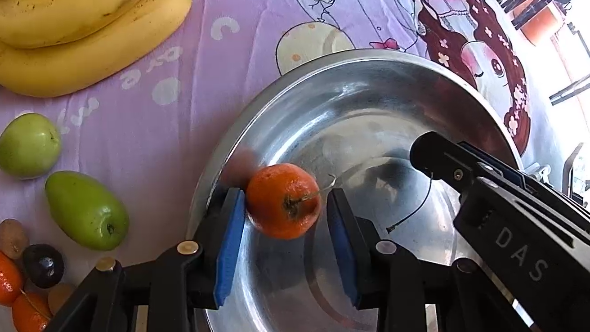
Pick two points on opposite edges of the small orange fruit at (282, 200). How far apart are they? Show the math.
True span ≈ 3.6 cm
Opposite edges: (274, 164), (292, 238)
Span in the image = sqrt((292 - 274)^2 + (238 - 164)^2) = 76 px
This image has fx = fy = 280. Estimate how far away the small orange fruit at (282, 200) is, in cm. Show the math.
Distance from the camera = focal length * true span / span in the image = 280 * 3.6 / 76 = 13.3 cm
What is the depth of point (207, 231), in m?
0.090
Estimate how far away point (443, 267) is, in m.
0.070
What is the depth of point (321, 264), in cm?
14.2
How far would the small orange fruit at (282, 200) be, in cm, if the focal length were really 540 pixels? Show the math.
Distance from the camera = focal length * true span / span in the image = 540 * 3.6 / 76 = 25.6 cm
